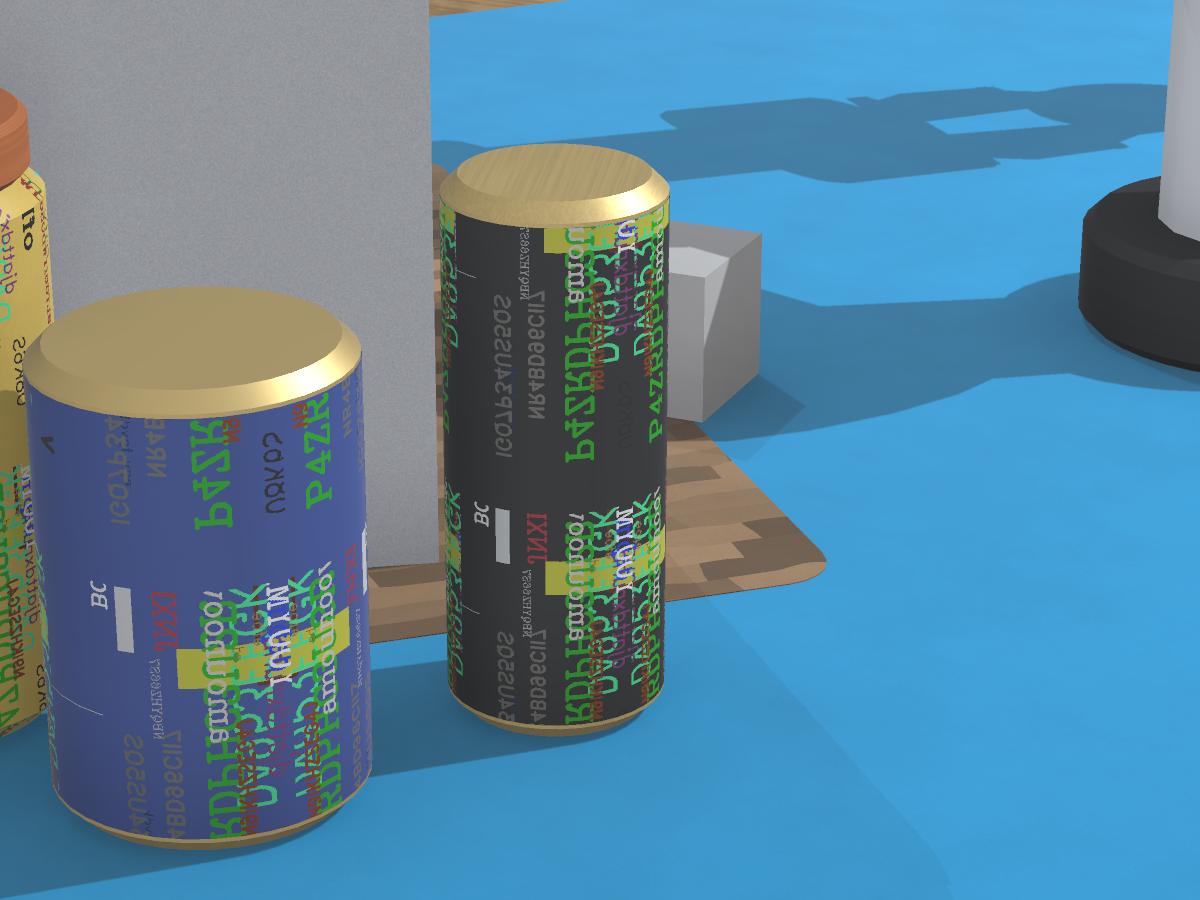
Prompt: Distance of the can seen at <555, 435> from the lens?
[A] 28.3 inches
[B] 47.3 inches
Response: A

Prompt: Depth reading at the surface at <332, 634>?
[A] 12.3 inches
[B] 18.3 inches
[C] 8.3 inches
[D] 27.3 inches
Response: D

Prompt: the depth at the surface at <27, 23>?
[A] 64.0 inches
[B] 30.4 inches
Response: B

Prompt: For this image, is the surface at <1042, 304> less than 20 inches away from the camera?
[A] Yes
[B] No
Response: B

Prompt: Checking: how far is the surface at <1053, 184> from my camera right now?
[A] 45.7 inches
[B] 91.0 inches
Response: A

Prompt: which one closer to camera, the surface at <118, 469> or the surface at <1149, 299>?
[A] the surface at <1149, 299>
[B] the surface at <118, 469>
Response: B

Prompt: So how far away from us is the surface at <737, 820> in this picture?
[A] 56.4 inches
[B] 28.1 inches
[C] 39.8 inches
[D] 19.9 inches
Response: B

Prompt: Straight-line distance, the surface at <737, 820> to the can seen at <555, 435>?
[A] 2.0 inches
[B] 7.1 inches
[C] 3.8 inches
Response: C

